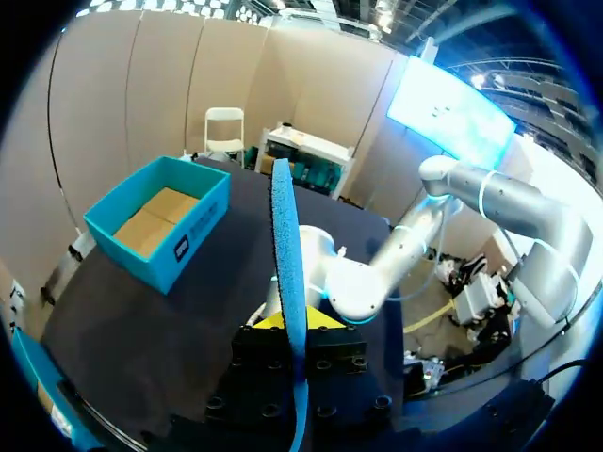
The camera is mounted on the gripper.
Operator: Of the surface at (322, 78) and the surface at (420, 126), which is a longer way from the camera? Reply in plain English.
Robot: Ranking the surface at (322, 78) and the surface at (420, 126) by depth, the farther comes out as the surface at (322, 78).
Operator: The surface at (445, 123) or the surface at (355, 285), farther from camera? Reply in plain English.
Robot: Checking the surface at (445, 123) against the surface at (355, 285), the farther from the camera turns out to be the surface at (445, 123).
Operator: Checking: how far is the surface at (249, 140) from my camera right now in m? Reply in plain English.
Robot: Along the camera's viewing axis, the surface at (249, 140) is 2.28 m out.
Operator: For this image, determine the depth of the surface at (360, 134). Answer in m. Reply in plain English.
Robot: By my estimate, the surface at (360, 134) is 1.81 m from the camera.
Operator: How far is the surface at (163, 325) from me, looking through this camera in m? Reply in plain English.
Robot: The distance from the camera to the surface at (163, 325) is 0.33 m.
